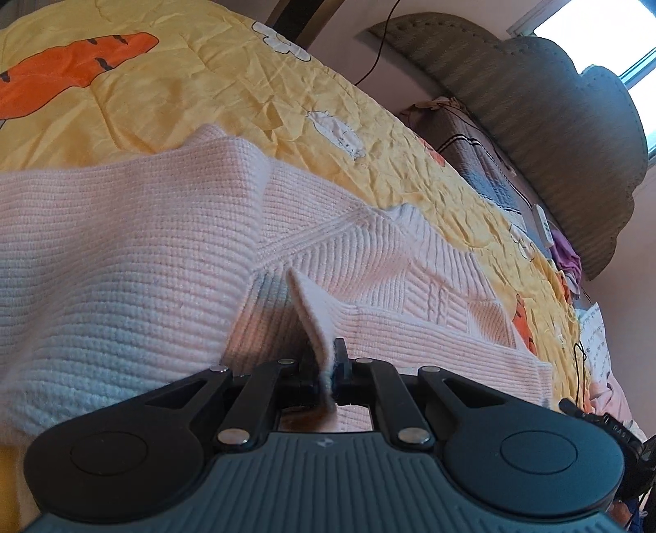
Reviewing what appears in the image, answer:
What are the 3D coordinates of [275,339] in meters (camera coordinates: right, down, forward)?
(-0.024, 0.032, 0.147)

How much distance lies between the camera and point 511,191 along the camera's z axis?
2.743 ft

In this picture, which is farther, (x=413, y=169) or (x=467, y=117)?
(x=467, y=117)

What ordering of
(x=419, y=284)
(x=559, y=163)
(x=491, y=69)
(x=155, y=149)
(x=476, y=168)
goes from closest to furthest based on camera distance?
(x=155, y=149) → (x=419, y=284) → (x=476, y=168) → (x=491, y=69) → (x=559, y=163)

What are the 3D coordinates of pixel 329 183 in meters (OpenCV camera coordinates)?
(0.004, -0.070, 0.236)

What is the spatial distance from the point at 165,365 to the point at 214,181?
8.5 centimetres

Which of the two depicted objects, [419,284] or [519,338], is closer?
[419,284]

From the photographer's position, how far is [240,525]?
35 millimetres

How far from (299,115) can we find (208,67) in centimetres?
10.4

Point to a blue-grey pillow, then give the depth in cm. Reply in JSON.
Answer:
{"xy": [484, 163], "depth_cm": 75.4}

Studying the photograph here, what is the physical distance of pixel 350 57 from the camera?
936 mm

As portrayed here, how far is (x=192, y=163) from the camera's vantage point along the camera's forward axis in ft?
0.449

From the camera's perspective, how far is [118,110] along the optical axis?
0.155m

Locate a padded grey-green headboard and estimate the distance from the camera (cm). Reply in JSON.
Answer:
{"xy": [553, 122], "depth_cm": 91.7}

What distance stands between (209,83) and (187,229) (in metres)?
0.189

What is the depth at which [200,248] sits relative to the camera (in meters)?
0.113

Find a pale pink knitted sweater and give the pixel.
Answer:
(122,254)

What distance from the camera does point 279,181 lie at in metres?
0.204

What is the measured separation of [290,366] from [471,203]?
0.458m

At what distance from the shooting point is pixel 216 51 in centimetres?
25.1

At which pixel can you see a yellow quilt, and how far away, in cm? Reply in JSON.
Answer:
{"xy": [245, 82], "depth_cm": 25.1}
